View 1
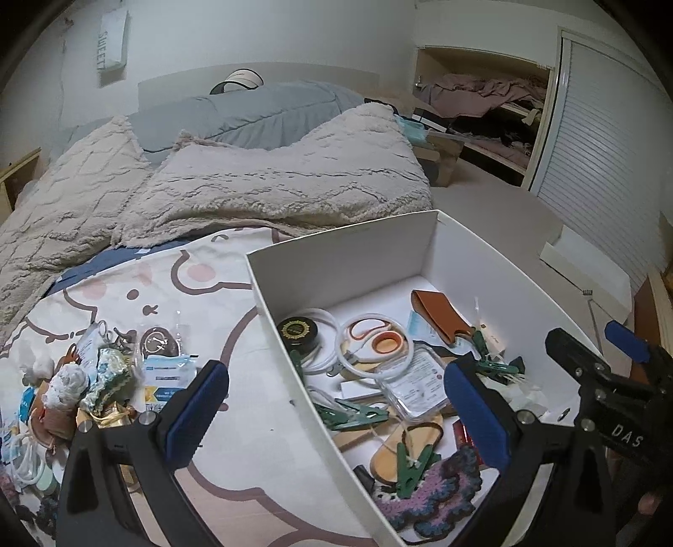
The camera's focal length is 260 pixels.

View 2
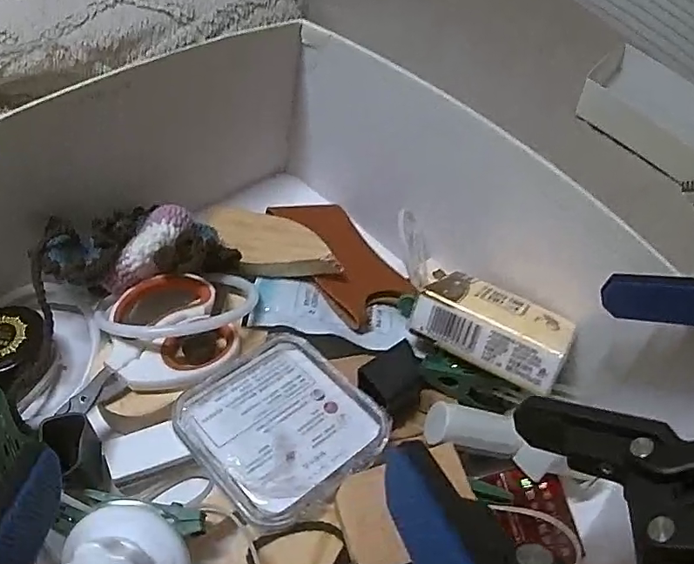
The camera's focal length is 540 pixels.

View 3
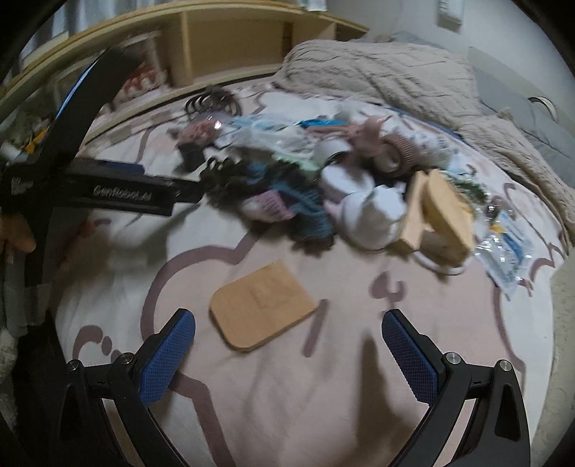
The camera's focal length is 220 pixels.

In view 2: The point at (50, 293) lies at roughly 24.8 centimetres from the camera.
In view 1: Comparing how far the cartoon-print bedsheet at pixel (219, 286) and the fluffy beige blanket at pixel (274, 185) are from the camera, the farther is the fluffy beige blanket.
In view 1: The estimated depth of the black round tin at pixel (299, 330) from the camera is 28.2 centimetres.
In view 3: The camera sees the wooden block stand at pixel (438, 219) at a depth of 14.8 centimetres.
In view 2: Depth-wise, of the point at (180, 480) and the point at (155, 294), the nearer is the point at (180, 480).
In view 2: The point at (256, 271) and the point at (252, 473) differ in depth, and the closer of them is the point at (252, 473).
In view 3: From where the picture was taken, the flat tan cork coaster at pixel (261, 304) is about 12.5 centimetres away.
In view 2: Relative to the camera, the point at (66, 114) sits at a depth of 21.4 centimetres.
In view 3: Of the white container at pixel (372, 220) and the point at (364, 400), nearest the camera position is the point at (364, 400).
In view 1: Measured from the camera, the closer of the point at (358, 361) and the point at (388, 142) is the point at (358, 361).
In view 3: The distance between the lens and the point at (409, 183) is 19.4 centimetres.
